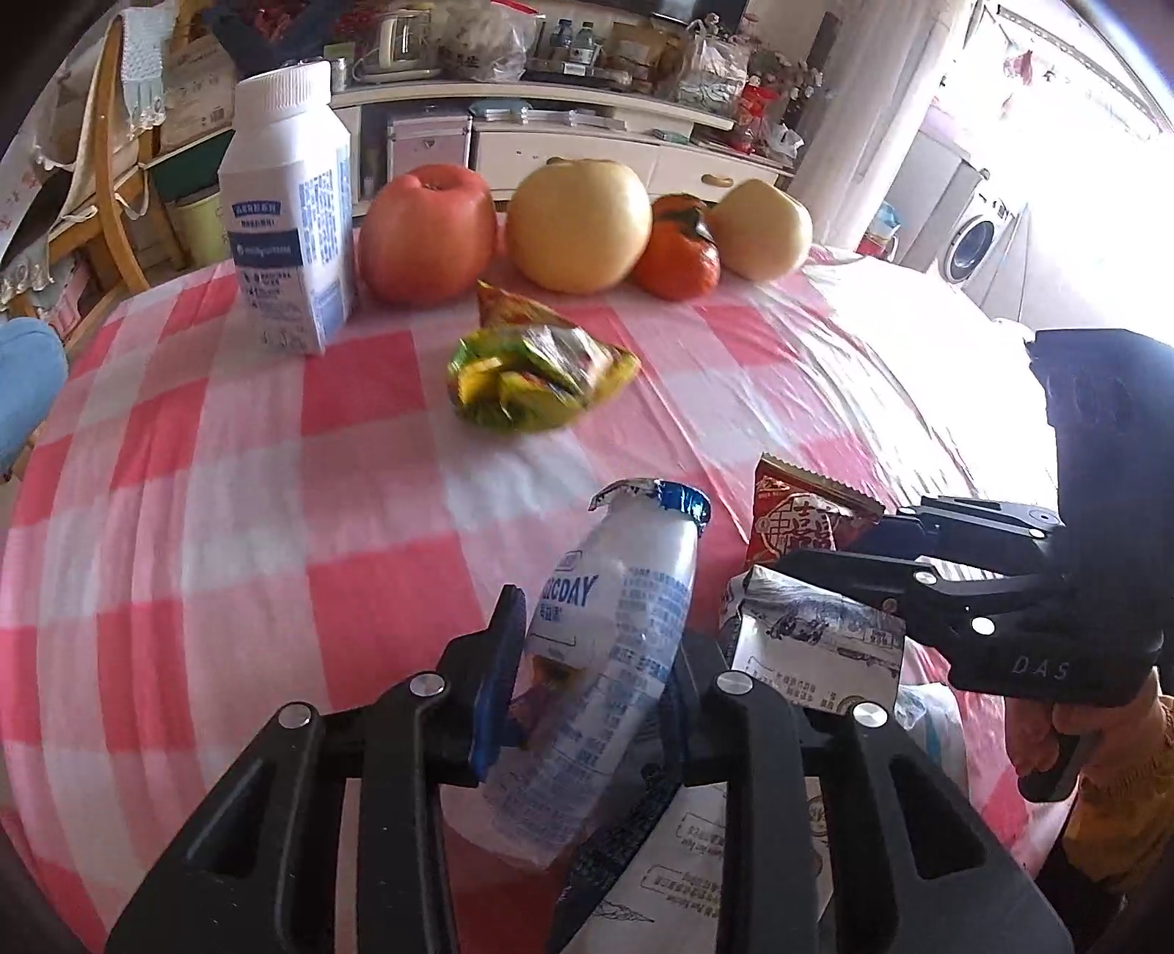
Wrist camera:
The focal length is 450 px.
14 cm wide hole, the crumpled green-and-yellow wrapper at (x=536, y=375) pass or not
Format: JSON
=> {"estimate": true}
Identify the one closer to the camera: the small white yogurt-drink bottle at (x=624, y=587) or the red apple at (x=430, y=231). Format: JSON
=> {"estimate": "small white yogurt-drink bottle"}
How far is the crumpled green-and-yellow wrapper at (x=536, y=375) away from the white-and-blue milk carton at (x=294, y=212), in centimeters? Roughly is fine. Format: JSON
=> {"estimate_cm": 12}
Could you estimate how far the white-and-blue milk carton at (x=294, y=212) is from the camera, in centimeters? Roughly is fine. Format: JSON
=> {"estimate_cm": 12}
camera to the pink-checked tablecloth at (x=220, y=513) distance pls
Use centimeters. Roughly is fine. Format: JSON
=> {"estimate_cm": 13}
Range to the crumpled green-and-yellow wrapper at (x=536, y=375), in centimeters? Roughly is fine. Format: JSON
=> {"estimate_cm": 15}
